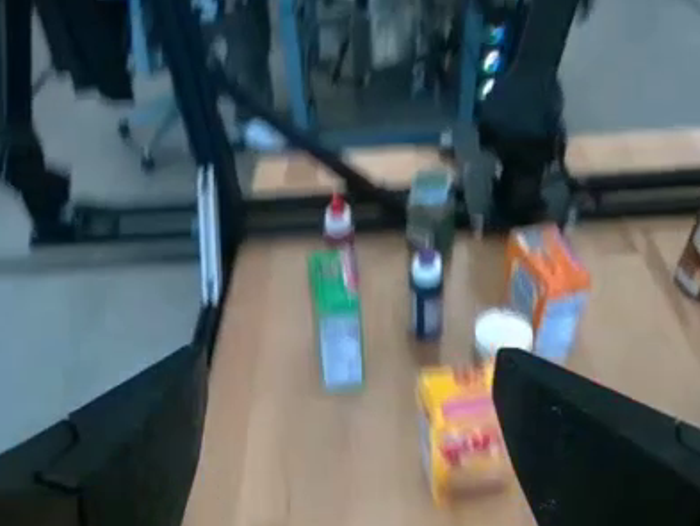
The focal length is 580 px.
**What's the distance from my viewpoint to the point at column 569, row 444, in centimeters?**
8

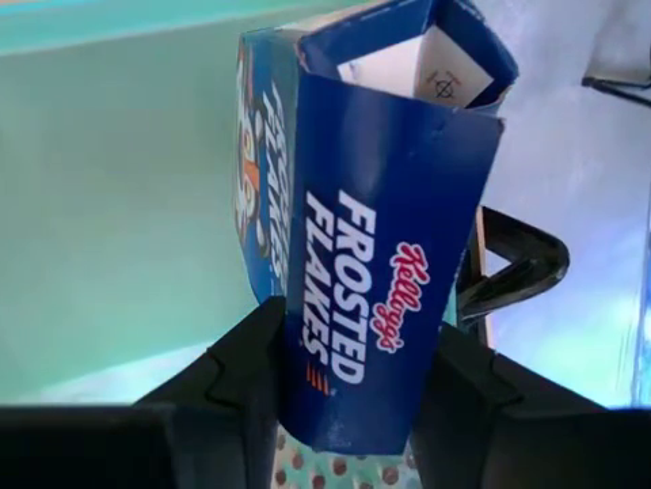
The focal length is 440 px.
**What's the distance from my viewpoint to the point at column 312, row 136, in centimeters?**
6

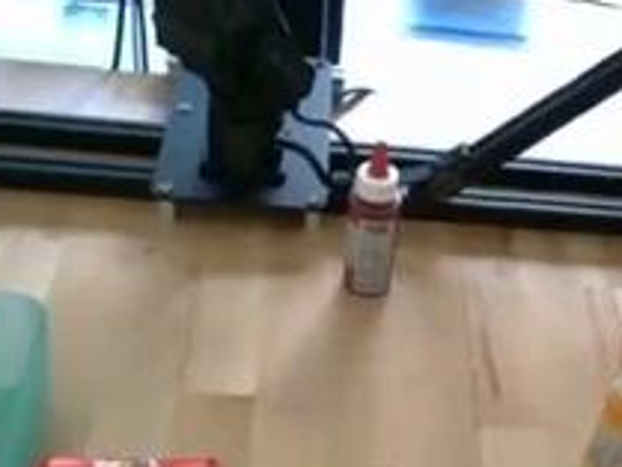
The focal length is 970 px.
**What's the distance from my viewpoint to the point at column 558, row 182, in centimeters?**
80

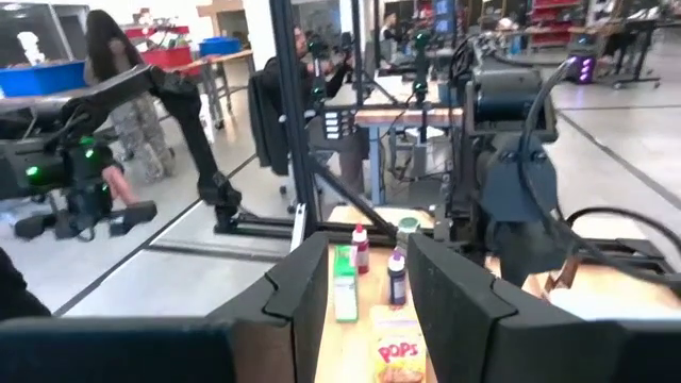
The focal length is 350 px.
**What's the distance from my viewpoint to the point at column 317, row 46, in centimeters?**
220

